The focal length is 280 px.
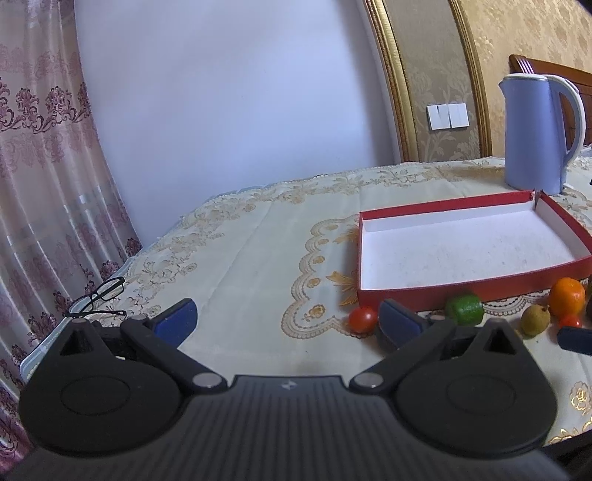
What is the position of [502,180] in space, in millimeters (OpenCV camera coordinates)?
(462, -118, 459)

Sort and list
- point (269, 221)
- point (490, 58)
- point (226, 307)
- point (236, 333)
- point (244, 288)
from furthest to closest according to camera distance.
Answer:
point (490, 58) → point (269, 221) → point (244, 288) → point (226, 307) → point (236, 333)

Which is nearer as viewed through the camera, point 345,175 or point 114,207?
point 345,175

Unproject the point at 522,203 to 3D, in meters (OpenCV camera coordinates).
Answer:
(0.375, -0.051, 0.324)

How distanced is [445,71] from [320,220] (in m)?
0.797

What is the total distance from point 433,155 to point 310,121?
47.7 centimetres

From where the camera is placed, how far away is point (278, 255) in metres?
0.431

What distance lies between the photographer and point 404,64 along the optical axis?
2.511 ft

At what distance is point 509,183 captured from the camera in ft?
1.415

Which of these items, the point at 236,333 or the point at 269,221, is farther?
the point at 269,221

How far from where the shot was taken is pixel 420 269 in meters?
0.301

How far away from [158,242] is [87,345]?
61.2 centimetres

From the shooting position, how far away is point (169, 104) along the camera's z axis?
37.64 inches

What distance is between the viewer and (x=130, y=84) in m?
0.914

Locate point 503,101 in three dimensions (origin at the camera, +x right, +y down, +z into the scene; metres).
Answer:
(0.887, -0.553, 0.784)

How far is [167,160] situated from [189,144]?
125 millimetres

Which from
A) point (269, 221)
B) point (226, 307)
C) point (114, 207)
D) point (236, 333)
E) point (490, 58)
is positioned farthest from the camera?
point (114, 207)

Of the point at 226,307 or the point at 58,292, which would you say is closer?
the point at 226,307

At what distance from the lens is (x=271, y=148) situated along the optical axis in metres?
1.016

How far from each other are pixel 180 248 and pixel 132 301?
170mm

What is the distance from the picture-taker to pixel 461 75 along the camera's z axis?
0.746 meters

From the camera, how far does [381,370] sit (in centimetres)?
6.5

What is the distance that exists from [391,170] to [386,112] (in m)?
0.392
